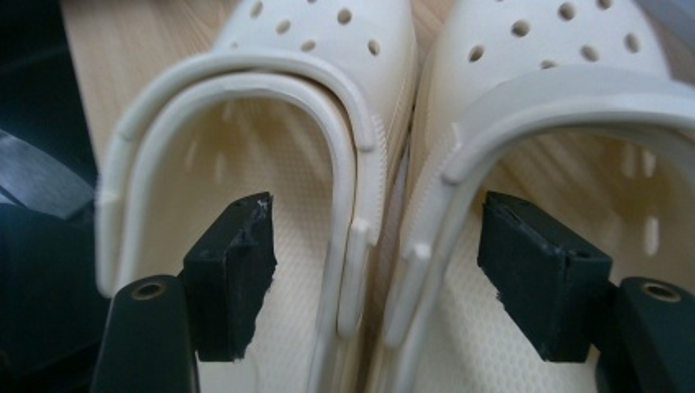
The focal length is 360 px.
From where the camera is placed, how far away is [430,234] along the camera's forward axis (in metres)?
0.088

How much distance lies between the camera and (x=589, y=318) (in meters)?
0.069

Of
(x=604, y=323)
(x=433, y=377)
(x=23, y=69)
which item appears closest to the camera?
(x=604, y=323)

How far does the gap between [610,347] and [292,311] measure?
0.435 feet

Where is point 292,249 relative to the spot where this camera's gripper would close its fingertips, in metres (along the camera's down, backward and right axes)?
(0.021, -0.070, -0.036)

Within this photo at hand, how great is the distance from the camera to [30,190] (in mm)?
820

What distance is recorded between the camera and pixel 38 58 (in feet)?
0.891

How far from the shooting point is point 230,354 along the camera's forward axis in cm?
7.1

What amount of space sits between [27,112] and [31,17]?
0.265 ft

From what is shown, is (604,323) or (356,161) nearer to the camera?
(604,323)

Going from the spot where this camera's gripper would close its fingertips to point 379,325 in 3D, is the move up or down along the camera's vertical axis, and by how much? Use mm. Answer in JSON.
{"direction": "down", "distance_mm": 54}

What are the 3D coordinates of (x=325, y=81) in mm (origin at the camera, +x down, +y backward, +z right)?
(-30, -92, -6)

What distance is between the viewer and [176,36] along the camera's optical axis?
0.248 m

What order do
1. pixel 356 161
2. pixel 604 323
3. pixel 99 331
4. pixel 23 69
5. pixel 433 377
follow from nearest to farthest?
pixel 604 323
pixel 356 161
pixel 433 377
pixel 99 331
pixel 23 69

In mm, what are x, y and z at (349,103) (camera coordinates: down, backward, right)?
(-24, -92, 1)

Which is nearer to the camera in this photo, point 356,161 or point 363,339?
point 356,161

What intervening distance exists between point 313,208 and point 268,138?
0.044 meters

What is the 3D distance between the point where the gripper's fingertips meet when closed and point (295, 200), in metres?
0.084

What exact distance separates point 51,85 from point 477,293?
1.158ft

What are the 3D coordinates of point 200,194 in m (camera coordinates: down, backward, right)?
(-0.001, -0.164, -0.067)

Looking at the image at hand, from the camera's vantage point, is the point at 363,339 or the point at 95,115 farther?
the point at 95,115

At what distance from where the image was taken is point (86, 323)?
21.2cm

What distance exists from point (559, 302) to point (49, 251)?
294mm

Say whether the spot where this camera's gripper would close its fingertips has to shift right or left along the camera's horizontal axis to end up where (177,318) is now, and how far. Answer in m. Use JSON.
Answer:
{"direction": "left", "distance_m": 0.037}

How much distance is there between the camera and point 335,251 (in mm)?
104

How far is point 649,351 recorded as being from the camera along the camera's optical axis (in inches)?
2.09

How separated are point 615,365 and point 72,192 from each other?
1.000 m
